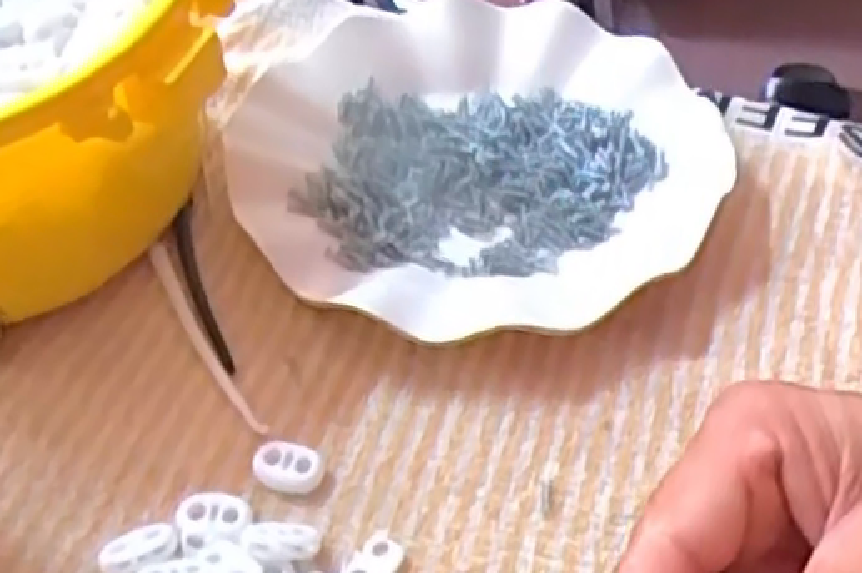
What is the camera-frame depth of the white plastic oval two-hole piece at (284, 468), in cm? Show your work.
Opposite edges: (251, 468), (325, 468)
Physical size across the line of sight ≈ 2.3 cm
Size in the image = 325 − 251 = 74 px
Focal length ≈ 1120 px
Distance = focal length × physical size / size in the image = 1120 × 2.3 / 74 = 34.8 cm
